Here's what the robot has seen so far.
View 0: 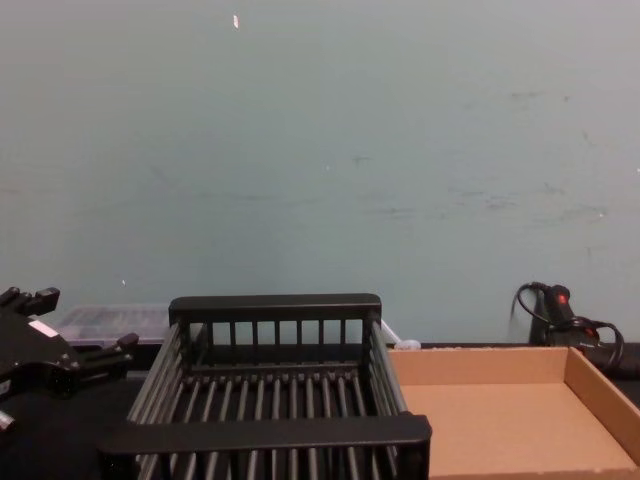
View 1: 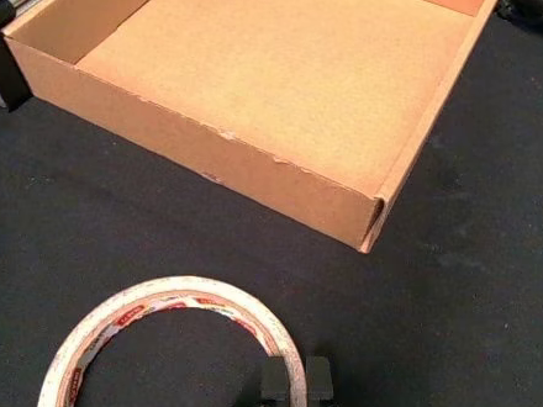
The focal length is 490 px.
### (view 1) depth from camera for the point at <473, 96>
approx. 26.7 centimeters

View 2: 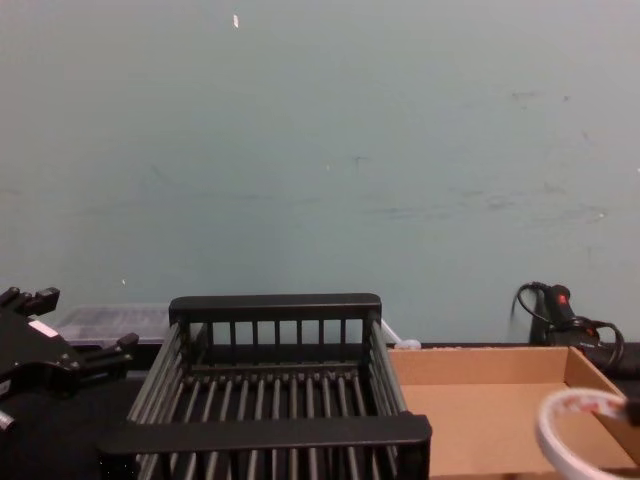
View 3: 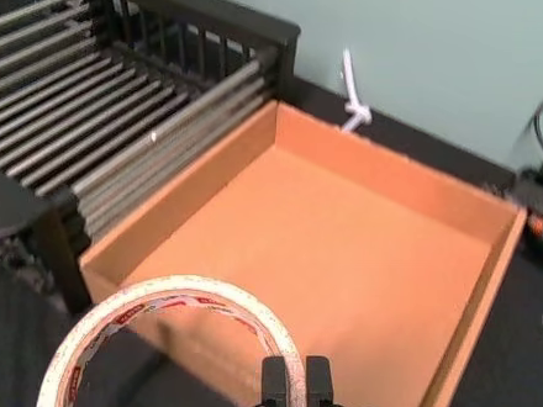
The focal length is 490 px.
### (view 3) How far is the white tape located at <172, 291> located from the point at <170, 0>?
approx. 28.8 centimeters

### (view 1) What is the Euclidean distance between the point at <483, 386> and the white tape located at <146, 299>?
approx. 13.3 centimeters

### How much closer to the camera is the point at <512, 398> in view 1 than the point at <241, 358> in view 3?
9.5 centimeters

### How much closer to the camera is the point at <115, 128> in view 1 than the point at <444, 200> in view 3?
9.6 centimeters

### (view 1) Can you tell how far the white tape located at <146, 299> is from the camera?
approx. 19.0 centimeters

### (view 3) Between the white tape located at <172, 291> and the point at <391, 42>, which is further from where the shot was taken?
the point at <391, 42>

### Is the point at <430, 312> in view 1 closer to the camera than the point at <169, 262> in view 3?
yes

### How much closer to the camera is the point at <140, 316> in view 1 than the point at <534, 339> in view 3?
9.5 centimeters

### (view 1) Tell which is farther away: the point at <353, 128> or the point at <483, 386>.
the point at <353, 128>

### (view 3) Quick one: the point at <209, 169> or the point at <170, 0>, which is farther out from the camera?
the point at <170, 0>

